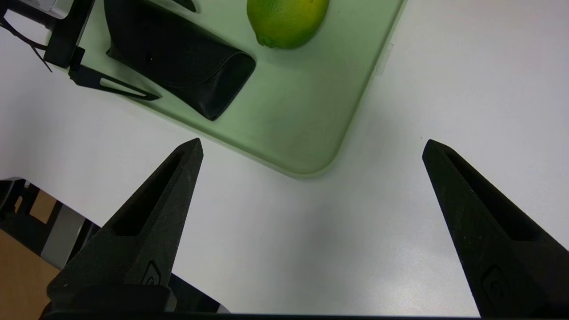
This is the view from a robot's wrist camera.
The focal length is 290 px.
Operator: The point at (521, 234) and the point at (77, 14): how much farther off is the second one (centimeters)? Answer in a sentence.
Robot: The additional distance from the camera to the point at (77, 14), beyond the point at (521, 234), is 15.5 cm.
Operator: How far does the camera sit from the point at (58, 267) (centimeters)? Answer in a sentence.
Robot: The z-distance from the camera to the point at (58, 267) is 45.0 cm.
Operator: What's the spatial distance between the point at (77, 14) and the point at (521, 234) (centimeters)? Answer in a sentence.
Robot: distance from the point at (77, 14) to the point at (521, 234) is roughly 30.5 cm
